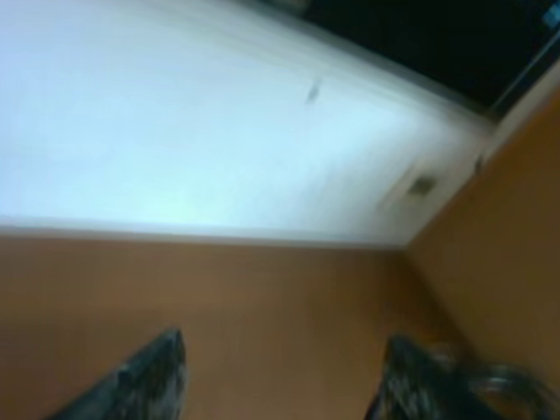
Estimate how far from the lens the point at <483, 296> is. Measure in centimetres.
94.3

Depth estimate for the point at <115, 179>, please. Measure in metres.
0.589

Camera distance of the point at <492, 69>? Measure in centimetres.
83.8

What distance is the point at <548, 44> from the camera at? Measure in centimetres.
83.8

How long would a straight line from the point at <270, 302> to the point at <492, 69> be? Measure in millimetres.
676

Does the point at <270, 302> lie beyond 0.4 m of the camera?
yes

